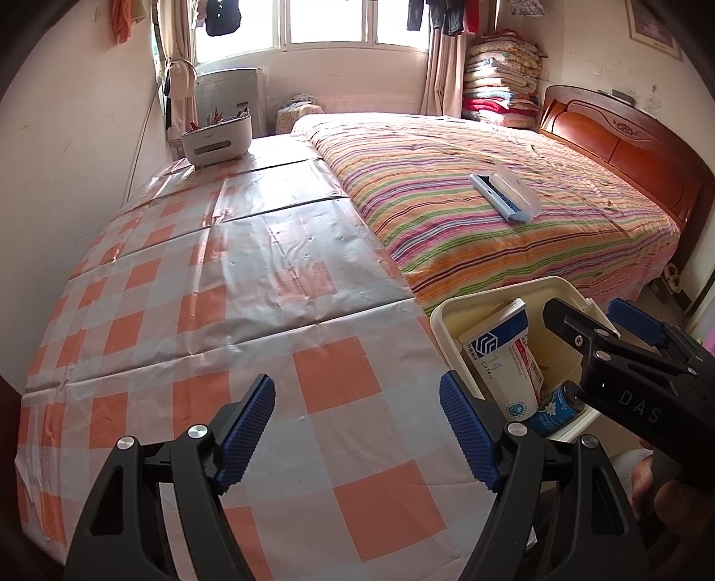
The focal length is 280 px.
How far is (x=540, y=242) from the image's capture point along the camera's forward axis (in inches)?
14.00

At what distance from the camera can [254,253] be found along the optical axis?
0.32m

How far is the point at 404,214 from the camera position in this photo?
39.5 cm

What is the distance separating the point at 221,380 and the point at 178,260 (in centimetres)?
21.6

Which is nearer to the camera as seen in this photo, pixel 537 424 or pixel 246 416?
pixel 246 416

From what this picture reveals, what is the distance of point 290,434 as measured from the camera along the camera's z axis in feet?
0.56

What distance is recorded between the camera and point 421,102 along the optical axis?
2.23 metres

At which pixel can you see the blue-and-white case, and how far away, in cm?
(502, 200), 38.1 cm

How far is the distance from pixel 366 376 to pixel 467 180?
1.493 feet

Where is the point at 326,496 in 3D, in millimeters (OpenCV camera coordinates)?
(-20, 122, 142)

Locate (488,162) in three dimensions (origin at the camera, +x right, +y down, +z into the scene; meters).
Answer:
(0.356, -0.386, 0.616)

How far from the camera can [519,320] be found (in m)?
0.24

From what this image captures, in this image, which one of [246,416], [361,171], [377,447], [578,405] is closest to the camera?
[246,416]

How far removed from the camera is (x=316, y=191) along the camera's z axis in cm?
44.4

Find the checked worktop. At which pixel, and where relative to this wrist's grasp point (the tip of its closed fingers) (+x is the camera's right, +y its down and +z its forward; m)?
[224,313], offset (-0.132, -0.025, 0.119)

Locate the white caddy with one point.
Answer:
(218, 141)

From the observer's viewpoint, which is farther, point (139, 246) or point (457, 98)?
point (457, 98)

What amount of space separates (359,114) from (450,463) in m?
1.43

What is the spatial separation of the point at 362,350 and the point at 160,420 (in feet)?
0.60

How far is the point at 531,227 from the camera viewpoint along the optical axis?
36.9 centimetres
